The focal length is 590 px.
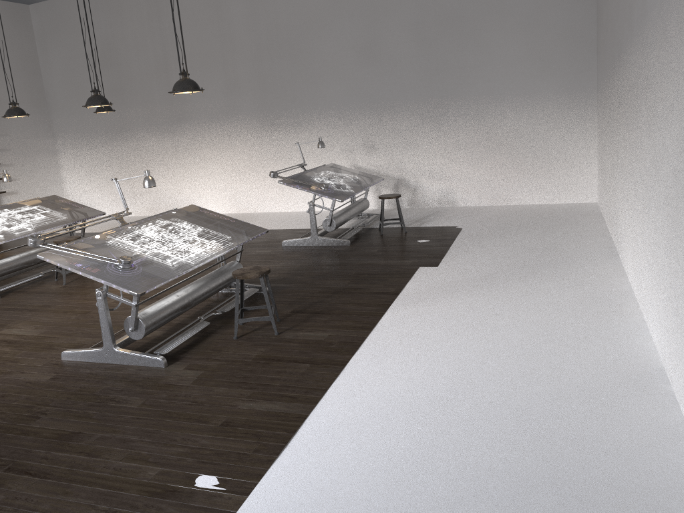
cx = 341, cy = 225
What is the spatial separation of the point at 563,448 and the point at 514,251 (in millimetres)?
3948

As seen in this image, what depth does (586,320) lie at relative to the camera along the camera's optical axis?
4550mm

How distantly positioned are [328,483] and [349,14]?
27.4 feet

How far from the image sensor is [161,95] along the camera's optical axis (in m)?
11.2

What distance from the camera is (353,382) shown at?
3.89 m

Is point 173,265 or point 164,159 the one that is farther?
point 164,159

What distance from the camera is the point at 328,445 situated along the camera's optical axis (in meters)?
3.18

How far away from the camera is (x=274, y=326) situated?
190 inches

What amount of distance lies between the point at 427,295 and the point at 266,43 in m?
6.52

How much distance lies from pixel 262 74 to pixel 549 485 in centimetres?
899

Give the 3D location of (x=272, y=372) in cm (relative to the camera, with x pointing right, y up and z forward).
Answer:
(-49, -103, 414)

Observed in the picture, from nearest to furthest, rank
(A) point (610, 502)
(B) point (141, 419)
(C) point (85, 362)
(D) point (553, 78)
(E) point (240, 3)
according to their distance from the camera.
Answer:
(A) point (610, 502)
(B) point (141, 419)
(C) point (85, 362)
(D) point (553, 78)
(E) point (240, 3)

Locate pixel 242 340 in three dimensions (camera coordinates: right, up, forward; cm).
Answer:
(-80, -93, 478)

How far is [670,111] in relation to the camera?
3353 millimetres

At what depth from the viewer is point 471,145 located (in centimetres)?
954

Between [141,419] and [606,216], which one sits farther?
[606,216]

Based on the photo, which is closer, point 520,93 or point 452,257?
point 452,257

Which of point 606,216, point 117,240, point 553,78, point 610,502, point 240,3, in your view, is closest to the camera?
point 610,502

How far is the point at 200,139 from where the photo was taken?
11162 mm

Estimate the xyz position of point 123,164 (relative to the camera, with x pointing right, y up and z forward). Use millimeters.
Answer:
(-4386, 1222, 11859)

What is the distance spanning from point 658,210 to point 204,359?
3.34 metres

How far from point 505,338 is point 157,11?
30.5 ft

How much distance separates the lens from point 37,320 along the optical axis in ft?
19.0
